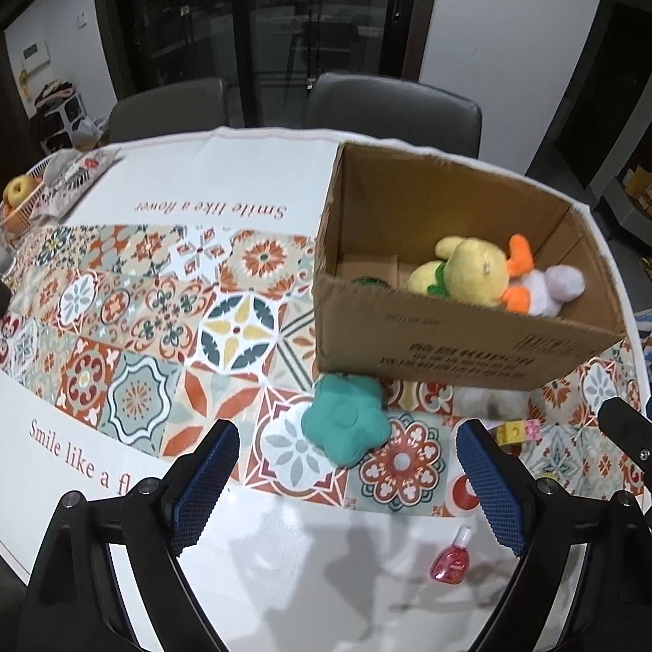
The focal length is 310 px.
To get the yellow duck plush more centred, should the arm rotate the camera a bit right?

yes

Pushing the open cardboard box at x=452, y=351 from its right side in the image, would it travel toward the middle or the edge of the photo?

the middle

